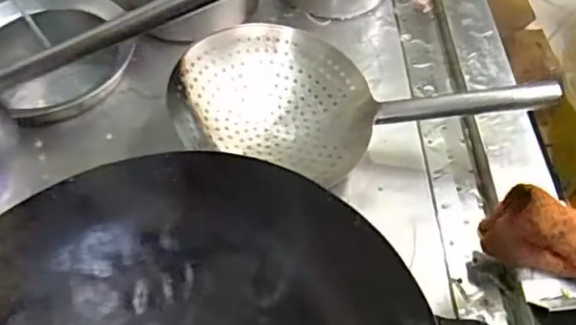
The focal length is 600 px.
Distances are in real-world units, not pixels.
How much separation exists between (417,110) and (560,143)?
0.822 meters

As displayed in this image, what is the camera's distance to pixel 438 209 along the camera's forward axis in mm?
769

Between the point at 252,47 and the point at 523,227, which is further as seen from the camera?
the point at 252,47

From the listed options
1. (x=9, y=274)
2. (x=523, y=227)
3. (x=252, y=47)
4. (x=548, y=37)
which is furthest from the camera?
(x=548, y=37)

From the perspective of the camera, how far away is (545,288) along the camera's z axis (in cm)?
65.5

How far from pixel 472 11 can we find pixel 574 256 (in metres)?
0.472

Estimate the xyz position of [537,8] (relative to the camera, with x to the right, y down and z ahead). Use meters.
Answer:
(0.997, -0.610, 2.252)

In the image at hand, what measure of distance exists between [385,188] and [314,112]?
0.464 feet

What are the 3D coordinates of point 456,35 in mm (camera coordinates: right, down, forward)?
(271, -203, 923)

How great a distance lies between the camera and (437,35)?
38.14 inches

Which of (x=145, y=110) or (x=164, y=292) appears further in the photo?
(x=145, y=110)

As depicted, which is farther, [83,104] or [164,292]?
[83,104]

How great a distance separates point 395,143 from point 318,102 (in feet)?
0.397

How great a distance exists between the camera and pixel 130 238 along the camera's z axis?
1.950ft

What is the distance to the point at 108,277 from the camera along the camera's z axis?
1.965 feet

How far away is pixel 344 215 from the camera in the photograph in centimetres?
53.2

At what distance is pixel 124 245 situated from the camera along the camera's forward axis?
59.6 centimetres

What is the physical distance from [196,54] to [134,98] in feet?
0.500

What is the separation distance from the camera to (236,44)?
0.813m

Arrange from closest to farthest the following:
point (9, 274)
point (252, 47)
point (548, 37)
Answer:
point (9, 274), point (252, 47), point (548, 37)

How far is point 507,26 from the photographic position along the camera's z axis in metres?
2.217

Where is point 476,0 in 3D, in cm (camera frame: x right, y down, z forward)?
(31.9, -27.2, 96.0)

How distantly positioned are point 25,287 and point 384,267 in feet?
1.056
